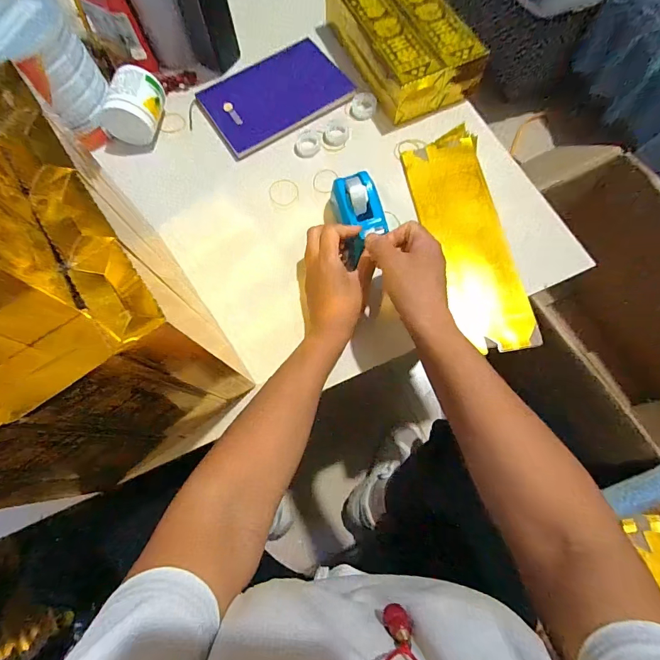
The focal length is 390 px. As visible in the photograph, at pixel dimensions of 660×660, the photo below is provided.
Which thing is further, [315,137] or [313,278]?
[315,137]

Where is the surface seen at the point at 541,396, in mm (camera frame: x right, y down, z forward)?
(348, 110, 668)

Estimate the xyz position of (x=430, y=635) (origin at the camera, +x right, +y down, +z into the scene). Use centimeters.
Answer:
(5.8, 17.8, 23.5)

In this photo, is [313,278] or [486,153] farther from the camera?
[486,153]

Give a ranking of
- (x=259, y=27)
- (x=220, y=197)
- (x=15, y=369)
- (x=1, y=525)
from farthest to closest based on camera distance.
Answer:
(x=259, y=27) > (x=220, y=197) > (x=1, y=525) > (x=15, y=369)

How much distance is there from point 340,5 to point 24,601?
4.071 feet

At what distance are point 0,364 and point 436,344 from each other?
31.4 cm

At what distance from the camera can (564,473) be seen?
1.028 ft

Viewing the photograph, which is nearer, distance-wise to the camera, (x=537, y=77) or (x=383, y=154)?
(x=383, y=154)

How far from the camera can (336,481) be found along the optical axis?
92.0 centimetres

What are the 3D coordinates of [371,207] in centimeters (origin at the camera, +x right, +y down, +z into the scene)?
(5.1, -15.4, 48.8)

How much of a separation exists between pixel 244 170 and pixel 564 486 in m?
0.54

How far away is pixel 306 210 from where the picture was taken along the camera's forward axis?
546mm

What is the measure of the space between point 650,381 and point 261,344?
3.197 ft

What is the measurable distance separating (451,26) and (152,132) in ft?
1.49

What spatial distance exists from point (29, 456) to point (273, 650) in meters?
0.20

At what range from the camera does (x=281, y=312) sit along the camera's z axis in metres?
0.50

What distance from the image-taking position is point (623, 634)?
0.756ft

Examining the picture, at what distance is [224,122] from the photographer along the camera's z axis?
23.07 inches

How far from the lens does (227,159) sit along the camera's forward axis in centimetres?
57.4

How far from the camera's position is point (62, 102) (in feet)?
1.62

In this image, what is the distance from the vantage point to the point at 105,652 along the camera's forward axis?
19.5 centimetres

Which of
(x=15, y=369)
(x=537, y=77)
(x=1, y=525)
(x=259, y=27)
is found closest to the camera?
(x=15, y=369)
